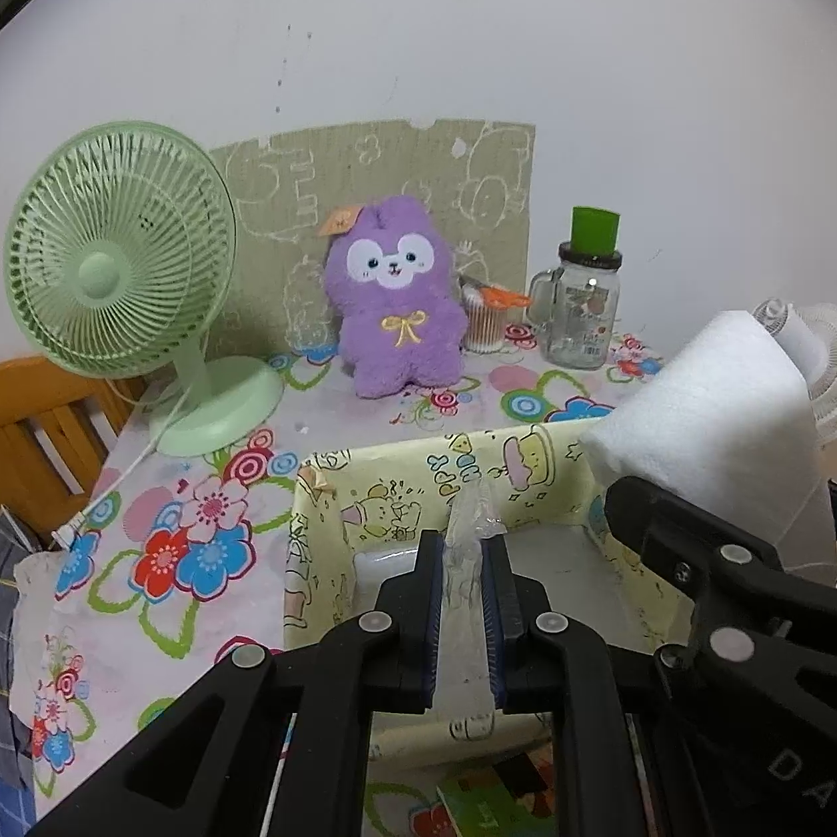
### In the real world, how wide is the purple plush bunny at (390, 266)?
Close to 11.9cm.

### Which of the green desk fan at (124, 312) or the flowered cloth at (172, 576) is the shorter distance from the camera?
The green desk fan is closest.

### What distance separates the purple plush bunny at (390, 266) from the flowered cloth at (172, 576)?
roughly 35.0cm

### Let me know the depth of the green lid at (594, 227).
37.2cm from the camera.

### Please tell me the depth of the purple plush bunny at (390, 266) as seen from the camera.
It's about 38.7cm away.

